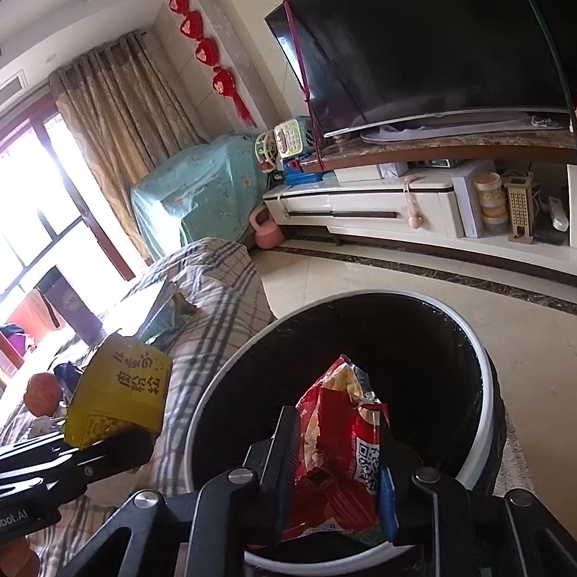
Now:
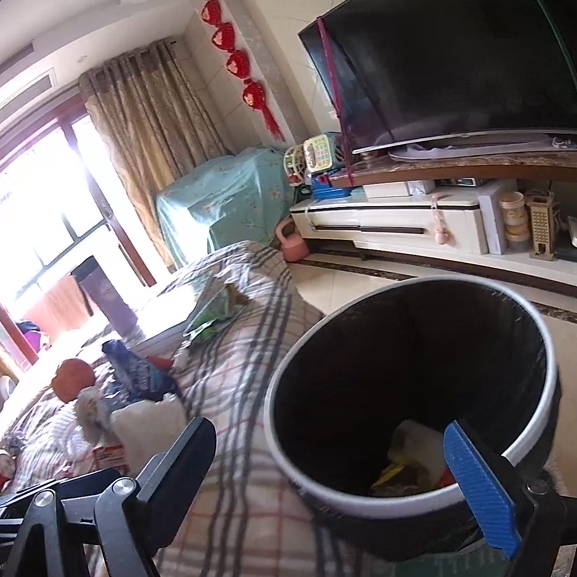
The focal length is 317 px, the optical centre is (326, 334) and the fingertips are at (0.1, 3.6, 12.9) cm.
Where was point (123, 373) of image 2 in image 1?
[71, 398]
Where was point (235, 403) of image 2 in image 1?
[168, 429]
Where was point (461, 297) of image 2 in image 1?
[400, 312]
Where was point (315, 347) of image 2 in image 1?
[244, 369]
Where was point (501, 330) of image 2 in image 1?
[445, 347]
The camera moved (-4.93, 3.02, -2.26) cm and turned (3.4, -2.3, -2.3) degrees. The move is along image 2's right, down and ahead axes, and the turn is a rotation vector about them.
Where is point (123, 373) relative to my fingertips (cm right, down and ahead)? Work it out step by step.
Match in image 1: (71, 398)
Lens distortion: too large to triangulate
Estimated depth ≈ 28.3 cm
Right of the camera ≈ -21.5 cm
Down from the camera ≈ 4.2 cm
From the fingertips = (right, down, depth) - fingertips = (-21.5, 4.2, 28.3) - (0.1, 3.6, 12.9) = (-21.6, 0.6, 15.4) cm
Between the fingers? no
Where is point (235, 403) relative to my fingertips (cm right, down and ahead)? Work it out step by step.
Match in image 1: (168, 429)
Lens distortion: too large to triangulate
Estimated depth ≈ 25.9 cm
Right of the camera ≈ -7.8 cm
Down from the camera ≈ 5.9 cm
From the fingertips = (right, down, depth) - fingertips = (-7.8, 5.9, 25.9) - (0.1, 3.6, 12.9) = (-7.9, 2.3, 13.0) cm
Between the fingers? no
